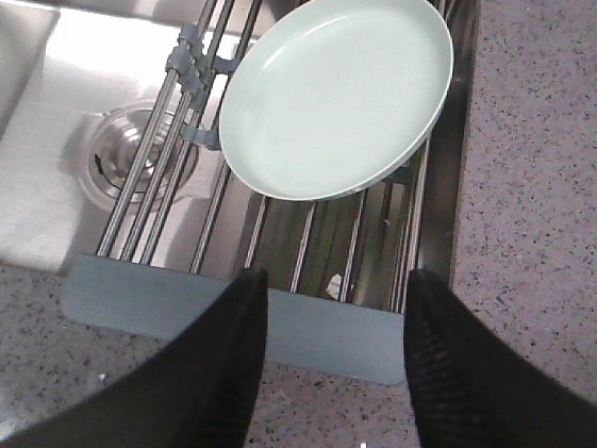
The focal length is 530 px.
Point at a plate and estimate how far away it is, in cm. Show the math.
Location: (341, 85)
Edge pixels: (236, 175), (438, 14)
Size in the image = sqrt((438 - 236)**2 + (175 - 14)**2) = 258 px
True size ~ 18.1 cm
Depth = focal length * true size / size in the image = 530 * 18.1 / 258 = 37.2 cm
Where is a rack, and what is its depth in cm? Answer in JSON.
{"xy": [161, 304], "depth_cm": 26.7}
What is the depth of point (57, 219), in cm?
50.8
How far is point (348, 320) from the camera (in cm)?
26.3
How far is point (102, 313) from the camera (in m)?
0.268
